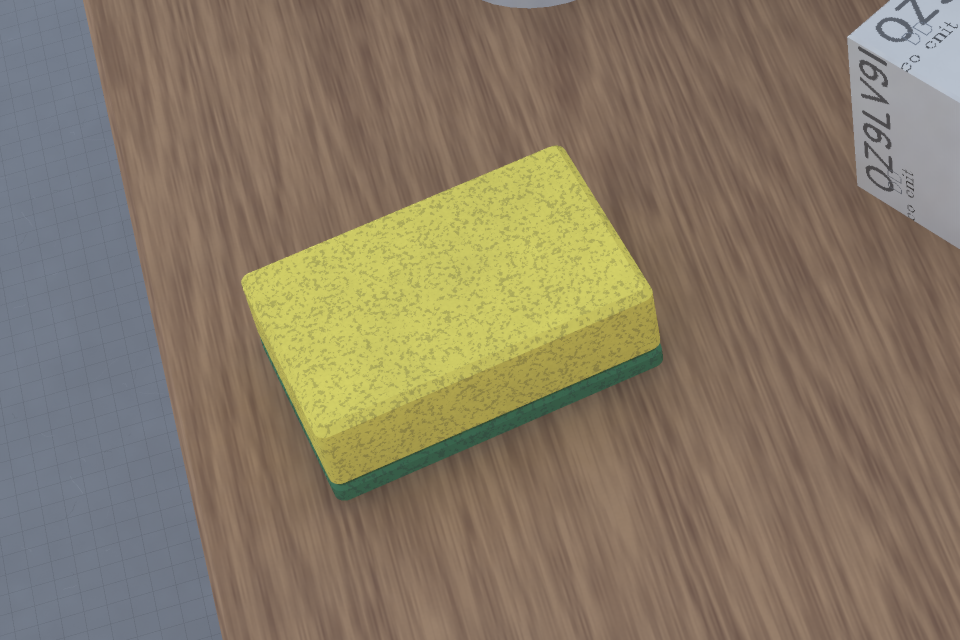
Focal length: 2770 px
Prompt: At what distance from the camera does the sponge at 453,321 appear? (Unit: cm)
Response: 65.5 centimeters.

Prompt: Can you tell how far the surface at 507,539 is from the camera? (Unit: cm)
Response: 64.9 centimeters.

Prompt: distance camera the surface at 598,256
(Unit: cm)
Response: 66.1 centimeters.

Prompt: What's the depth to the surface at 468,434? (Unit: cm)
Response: 66.3 centimeters.

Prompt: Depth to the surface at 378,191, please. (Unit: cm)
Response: 72.4 centimeters.

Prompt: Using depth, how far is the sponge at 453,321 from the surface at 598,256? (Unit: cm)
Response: 3.8 centimeters.

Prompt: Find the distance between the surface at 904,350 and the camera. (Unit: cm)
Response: 66.6 centimeters.

